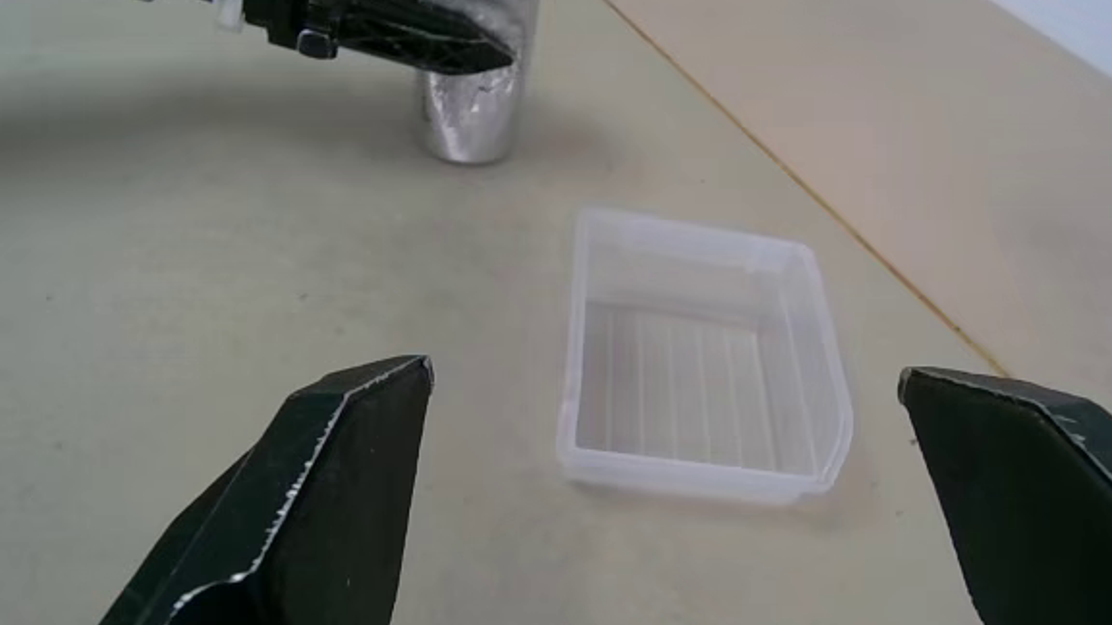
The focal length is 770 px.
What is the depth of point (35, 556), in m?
0.207
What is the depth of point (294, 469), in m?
0.067
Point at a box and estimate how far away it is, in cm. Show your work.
Location: (703, 355)
Edges: (567, 347), (844, 370)
Span in pixels = √((844 - 567)² + (370 - 347)²) = 278 px
Real span ≈ 10.4 cm
Depth = focal length × real span / span in pixels = 770 × 10.4 / 278 = 28.8 cm
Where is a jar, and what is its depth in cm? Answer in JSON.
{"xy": [473, 112], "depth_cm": 33.8}
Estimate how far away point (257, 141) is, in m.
0.340
